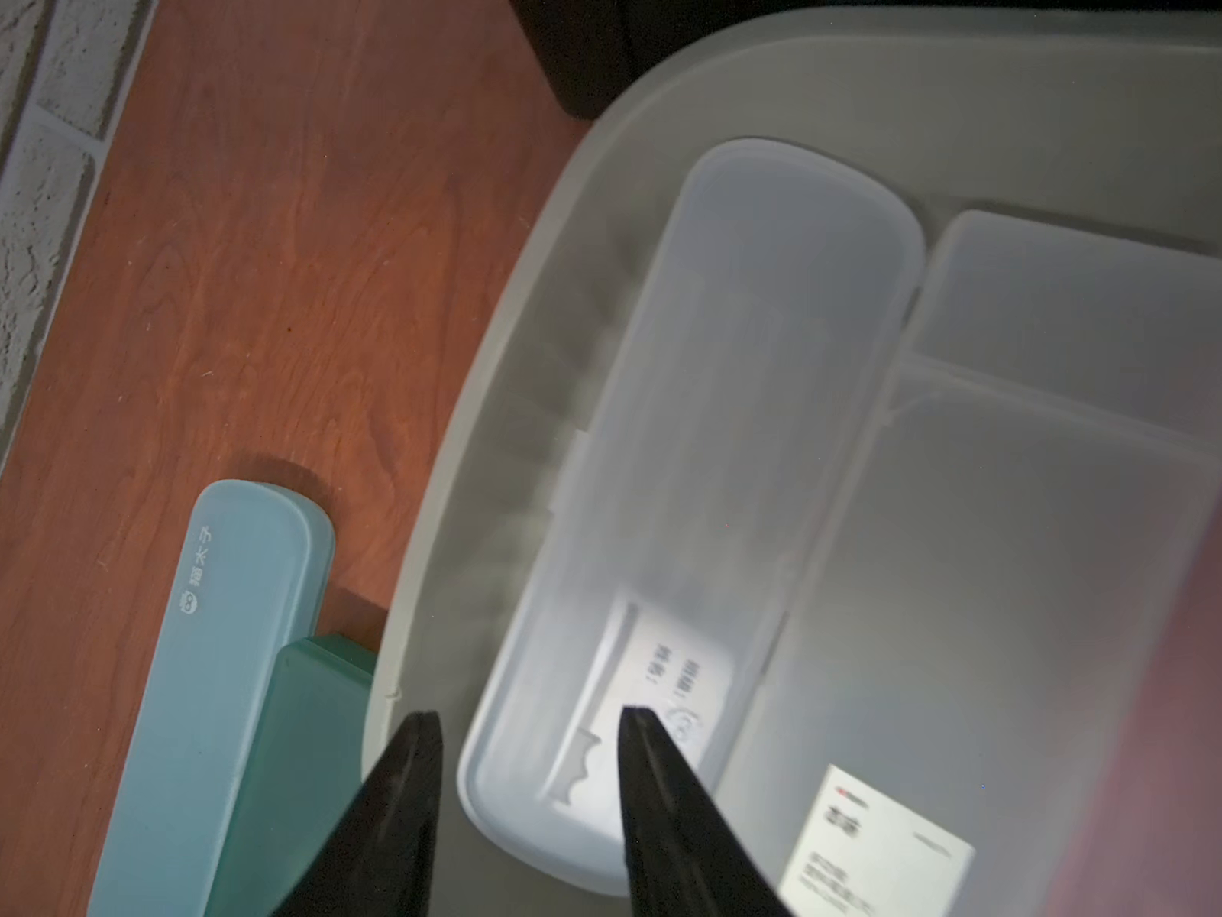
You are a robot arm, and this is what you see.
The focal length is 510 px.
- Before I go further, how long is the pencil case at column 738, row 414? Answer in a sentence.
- My estimate is 22 cm.
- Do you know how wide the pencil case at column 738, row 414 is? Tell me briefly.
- Maybe 7 cm.
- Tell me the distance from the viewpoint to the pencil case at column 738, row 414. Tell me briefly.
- Somewhere near 16 cm.
